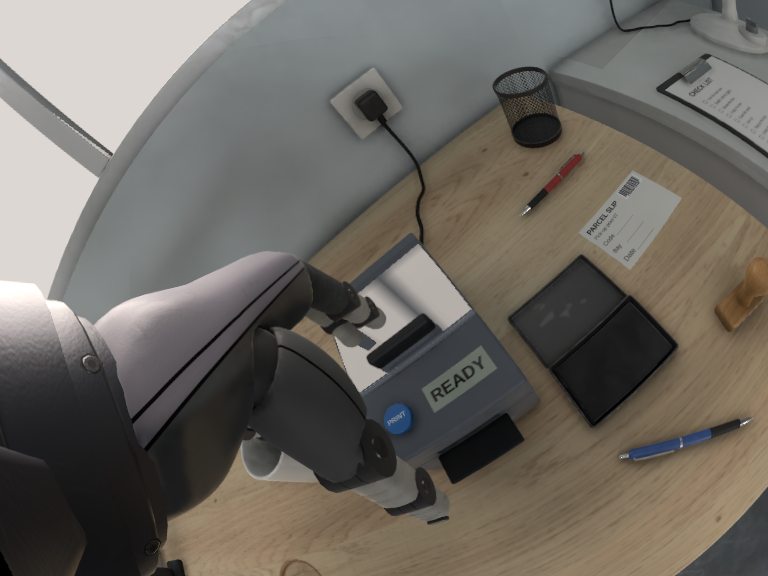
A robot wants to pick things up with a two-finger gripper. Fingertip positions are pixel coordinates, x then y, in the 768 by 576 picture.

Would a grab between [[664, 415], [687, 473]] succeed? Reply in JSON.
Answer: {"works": true}

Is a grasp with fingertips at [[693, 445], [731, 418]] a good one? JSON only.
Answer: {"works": false, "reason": "too_narrow"}

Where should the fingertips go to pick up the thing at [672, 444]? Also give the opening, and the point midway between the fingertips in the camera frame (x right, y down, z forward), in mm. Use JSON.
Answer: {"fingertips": [[686, 407], [687, 472]], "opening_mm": 58, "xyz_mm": [258, 129, 165]}

